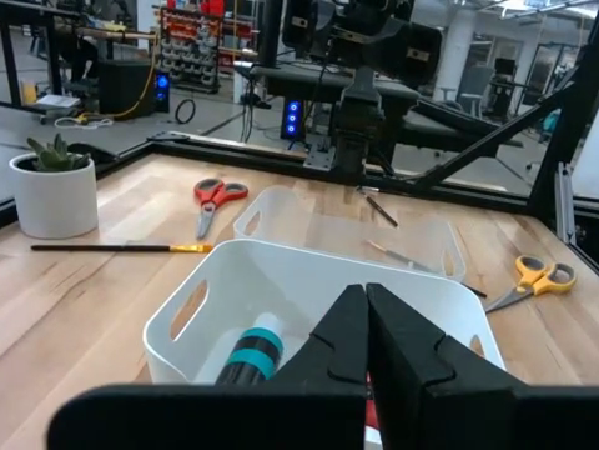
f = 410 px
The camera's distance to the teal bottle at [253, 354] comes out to 0.262 meters.
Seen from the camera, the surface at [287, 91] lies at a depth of 1.101 meters.
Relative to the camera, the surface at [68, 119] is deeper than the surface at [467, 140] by 2.709 meters.
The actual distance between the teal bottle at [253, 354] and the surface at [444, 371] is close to 0.216 meters.
